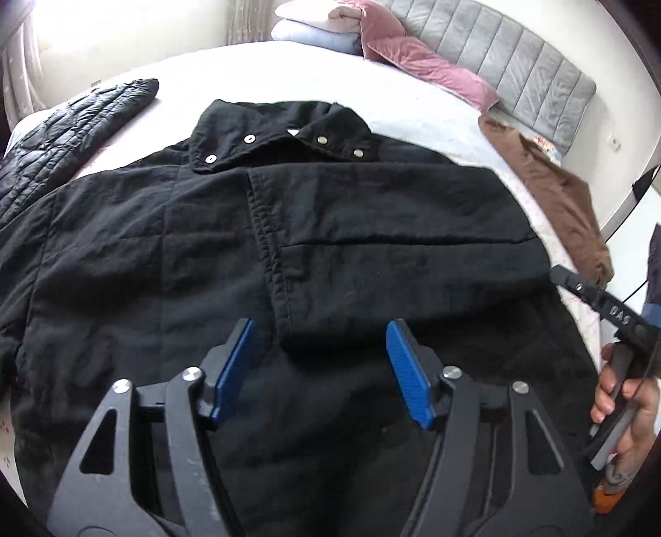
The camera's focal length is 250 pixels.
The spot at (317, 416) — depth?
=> 12.4 cm
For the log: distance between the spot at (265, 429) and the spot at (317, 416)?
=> 3.1 cm
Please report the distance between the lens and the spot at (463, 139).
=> 56.4 cm
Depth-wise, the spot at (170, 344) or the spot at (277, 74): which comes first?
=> The spot at (170, 344)
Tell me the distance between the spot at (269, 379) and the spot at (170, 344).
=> 7.0 cm
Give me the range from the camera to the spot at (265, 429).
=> 11.8 cm
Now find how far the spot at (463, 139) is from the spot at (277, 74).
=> 58.6 cm
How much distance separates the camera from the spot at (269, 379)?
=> 13.8 cm
